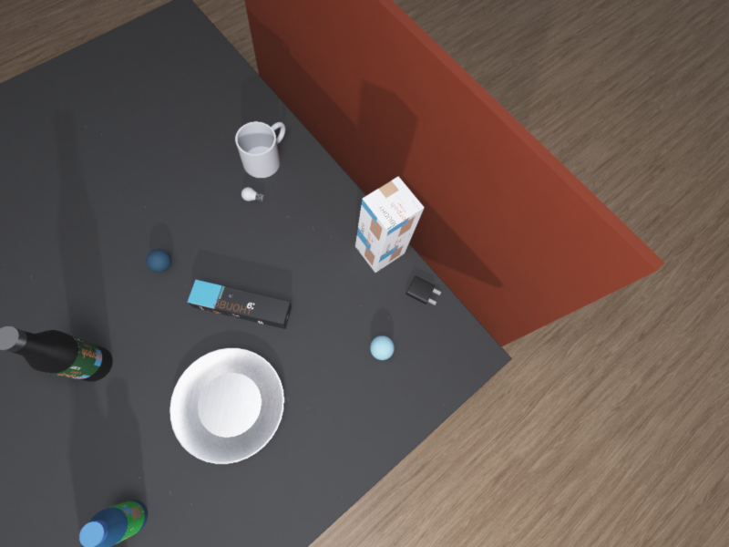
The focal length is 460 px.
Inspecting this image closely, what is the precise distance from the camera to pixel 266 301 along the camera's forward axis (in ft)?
2.647

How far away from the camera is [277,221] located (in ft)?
2.963

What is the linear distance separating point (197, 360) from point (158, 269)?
0.182m

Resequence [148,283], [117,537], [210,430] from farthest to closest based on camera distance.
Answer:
[148,283], [210,430], [117,537]

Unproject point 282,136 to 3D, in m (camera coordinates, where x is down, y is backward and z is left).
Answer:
(-0.280, -0.934, 0.169)

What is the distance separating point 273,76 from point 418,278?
34.03 inches

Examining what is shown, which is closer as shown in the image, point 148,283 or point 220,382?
point 220,382

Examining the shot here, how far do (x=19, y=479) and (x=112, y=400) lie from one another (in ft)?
0.563

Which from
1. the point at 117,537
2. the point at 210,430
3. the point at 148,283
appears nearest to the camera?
the point at 117,537

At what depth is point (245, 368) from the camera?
79.7cm

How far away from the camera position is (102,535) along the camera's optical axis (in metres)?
0.598

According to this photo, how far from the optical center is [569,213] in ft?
2.363

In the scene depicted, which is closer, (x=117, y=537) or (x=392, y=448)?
(x=117, y=537)

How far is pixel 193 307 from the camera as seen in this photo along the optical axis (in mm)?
832

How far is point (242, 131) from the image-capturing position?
882mm

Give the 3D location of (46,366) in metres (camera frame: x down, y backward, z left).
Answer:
(0.131, -0.642, 0.446)

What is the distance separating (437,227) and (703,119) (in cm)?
168.9

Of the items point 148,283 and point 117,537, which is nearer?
point 117,537

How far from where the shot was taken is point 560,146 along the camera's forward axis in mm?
1904

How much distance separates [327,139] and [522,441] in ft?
3.759

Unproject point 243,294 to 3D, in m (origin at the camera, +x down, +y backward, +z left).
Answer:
(0.038, -0.807, 0.213)

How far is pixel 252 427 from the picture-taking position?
0.770 metres

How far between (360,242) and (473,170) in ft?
0.823
